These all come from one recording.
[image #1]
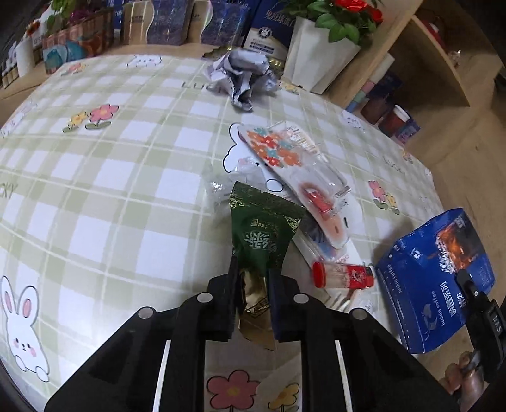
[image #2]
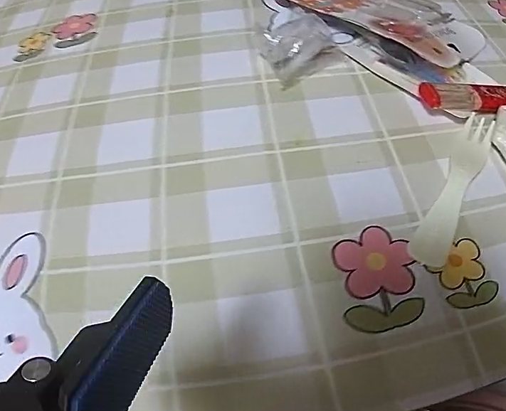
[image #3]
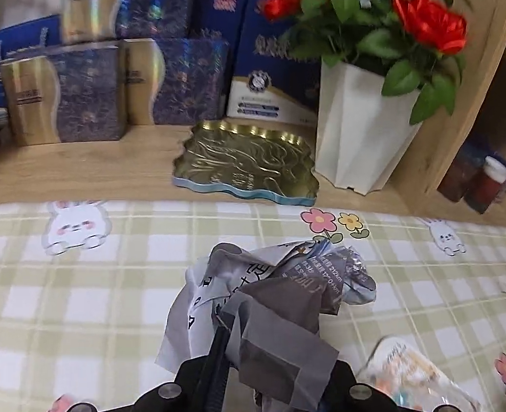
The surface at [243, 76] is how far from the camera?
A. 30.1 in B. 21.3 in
B
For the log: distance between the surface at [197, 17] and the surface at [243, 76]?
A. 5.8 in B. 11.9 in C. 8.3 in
A
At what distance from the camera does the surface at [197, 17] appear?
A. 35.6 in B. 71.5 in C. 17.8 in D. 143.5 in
C
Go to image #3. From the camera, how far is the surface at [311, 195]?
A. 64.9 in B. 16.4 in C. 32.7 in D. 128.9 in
B
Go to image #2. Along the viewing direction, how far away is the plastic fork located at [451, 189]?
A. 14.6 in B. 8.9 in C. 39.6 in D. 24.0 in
B
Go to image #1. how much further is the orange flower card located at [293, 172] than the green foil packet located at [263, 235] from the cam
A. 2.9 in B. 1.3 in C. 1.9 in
A
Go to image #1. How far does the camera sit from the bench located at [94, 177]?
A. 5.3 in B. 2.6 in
A
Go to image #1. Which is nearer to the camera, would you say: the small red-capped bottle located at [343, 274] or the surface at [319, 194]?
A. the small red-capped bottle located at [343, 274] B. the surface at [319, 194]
A
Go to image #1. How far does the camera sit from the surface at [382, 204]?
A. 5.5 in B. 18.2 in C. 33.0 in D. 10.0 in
D
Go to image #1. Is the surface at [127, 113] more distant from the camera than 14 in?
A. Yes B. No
B
